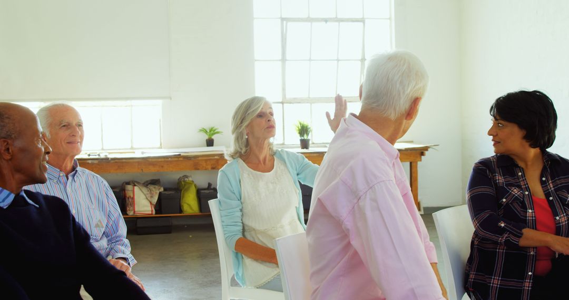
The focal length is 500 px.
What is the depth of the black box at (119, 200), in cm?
569.1
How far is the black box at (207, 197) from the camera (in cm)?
578.9
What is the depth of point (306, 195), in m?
5.867
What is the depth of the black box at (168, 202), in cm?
571.5
